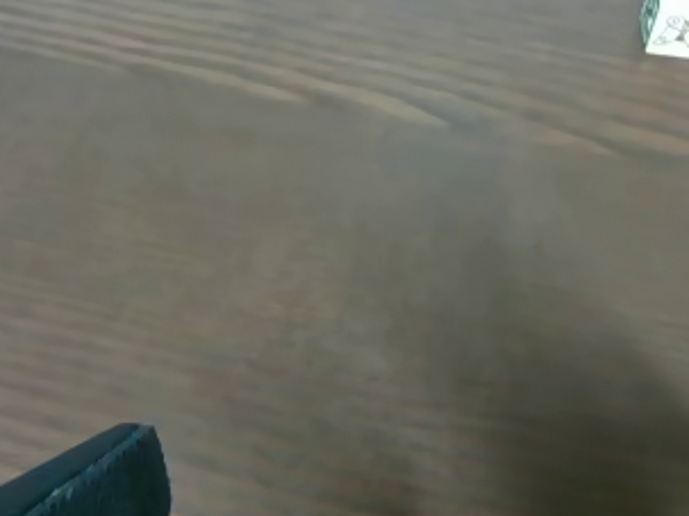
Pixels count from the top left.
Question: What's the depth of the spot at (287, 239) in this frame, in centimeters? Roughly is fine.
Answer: Around 27 cm.

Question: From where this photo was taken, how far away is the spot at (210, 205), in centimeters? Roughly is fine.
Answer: 29 cm.

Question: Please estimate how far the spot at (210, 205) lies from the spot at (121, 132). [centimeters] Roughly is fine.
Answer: Around 5 cm.

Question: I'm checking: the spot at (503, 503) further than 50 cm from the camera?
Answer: Nope.

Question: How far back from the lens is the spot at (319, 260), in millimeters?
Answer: Roughly 268 mm from the viewpoint.

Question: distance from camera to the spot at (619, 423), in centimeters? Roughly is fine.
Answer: The spot at (619, 423) sits about 23 cm away.

